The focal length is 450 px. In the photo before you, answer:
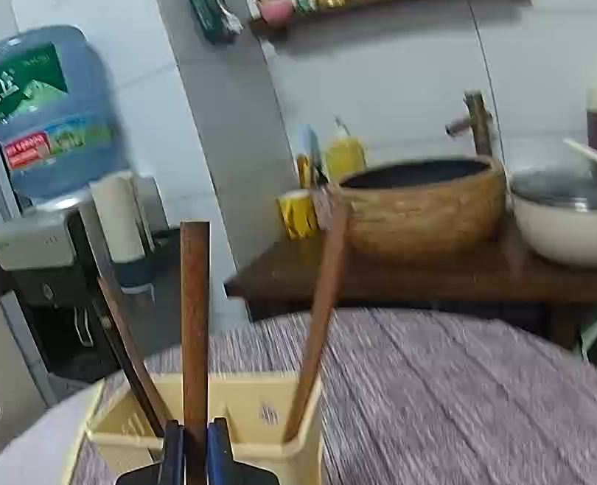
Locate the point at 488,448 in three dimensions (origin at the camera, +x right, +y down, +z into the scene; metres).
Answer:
(0.188, 0.179, 0.369)

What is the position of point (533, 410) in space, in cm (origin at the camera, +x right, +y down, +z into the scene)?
(25.3, 15.5, 40.2)

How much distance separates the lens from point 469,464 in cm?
35.5

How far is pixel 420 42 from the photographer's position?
104.7 cm

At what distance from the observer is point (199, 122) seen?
94.0cm

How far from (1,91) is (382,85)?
2.966 feet

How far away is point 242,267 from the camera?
103.1cm

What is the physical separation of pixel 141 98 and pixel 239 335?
600 millimetres

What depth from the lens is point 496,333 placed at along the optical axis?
0.553 m

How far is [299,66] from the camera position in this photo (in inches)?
47.11

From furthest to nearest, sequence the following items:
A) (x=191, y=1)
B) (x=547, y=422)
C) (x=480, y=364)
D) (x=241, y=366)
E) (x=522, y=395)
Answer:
(x=191, y=1)
(x=241, y=366)
(x=480, y=364)
(x=522, y=395)
(x=547, y=422)

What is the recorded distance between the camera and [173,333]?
40.88 inches

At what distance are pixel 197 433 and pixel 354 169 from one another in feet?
3.614

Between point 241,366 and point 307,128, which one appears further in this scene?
point 307,128

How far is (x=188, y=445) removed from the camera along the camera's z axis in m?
0.113

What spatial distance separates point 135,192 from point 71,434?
492 millimetres

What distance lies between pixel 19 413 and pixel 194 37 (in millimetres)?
1021

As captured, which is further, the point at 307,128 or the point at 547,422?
the point at 307,128

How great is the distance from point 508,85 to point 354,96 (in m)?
0.409

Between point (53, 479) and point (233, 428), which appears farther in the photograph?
point (53, 479)

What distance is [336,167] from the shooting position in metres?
1.170

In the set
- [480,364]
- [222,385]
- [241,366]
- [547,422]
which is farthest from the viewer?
[241,366]

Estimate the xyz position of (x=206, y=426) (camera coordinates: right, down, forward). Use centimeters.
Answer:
(-2.5, 5.1, 11.7)
